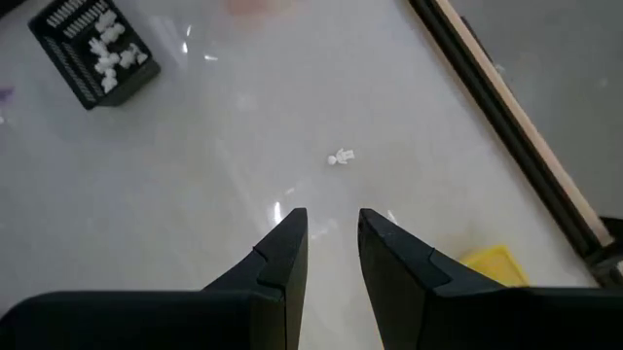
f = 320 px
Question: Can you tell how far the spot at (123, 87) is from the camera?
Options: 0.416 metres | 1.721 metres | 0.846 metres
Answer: 0.416 metres

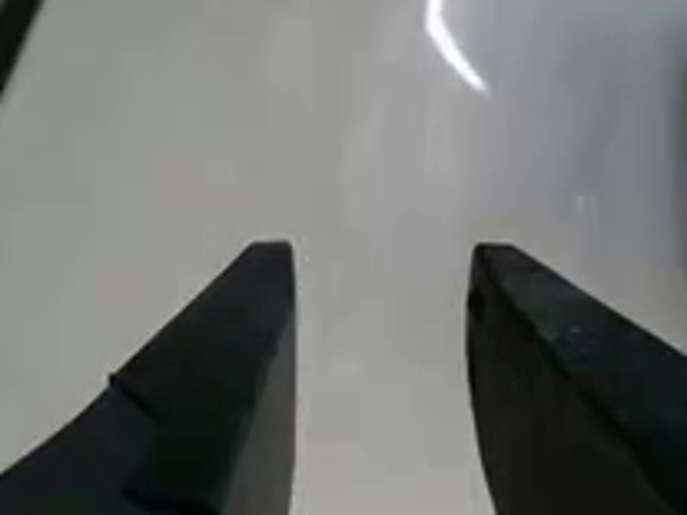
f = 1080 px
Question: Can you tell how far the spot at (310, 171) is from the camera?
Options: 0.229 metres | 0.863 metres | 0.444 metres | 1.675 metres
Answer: 0.444 metres

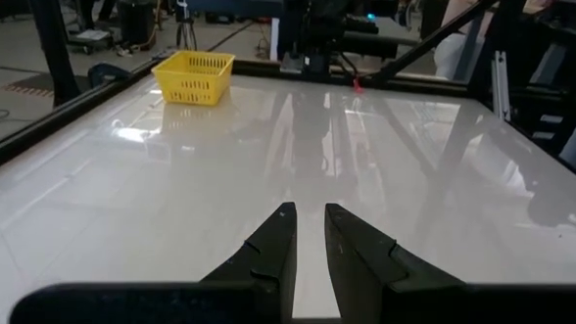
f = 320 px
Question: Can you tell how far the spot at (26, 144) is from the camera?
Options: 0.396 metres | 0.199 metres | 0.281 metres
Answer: 0.396 metres

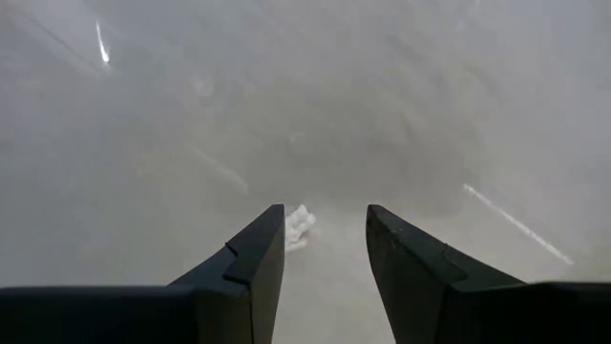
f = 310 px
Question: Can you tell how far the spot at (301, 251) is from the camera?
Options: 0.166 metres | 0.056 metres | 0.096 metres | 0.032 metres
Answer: 0.166 metres

